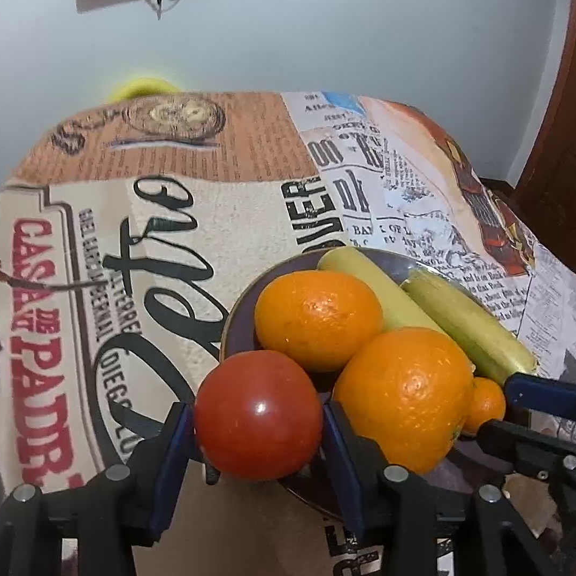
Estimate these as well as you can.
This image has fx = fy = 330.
Q1. open gripper how much for the red tomato?
A: 42 mm
B: 63 mm
A1. A: 42 mm

Q2. From the camera's point of view, is the newspaper-print cloth or the red tomato farther away?
A: the red tomato
B: the newspaper-print cloth
A2. B: the newspaper-print cloth

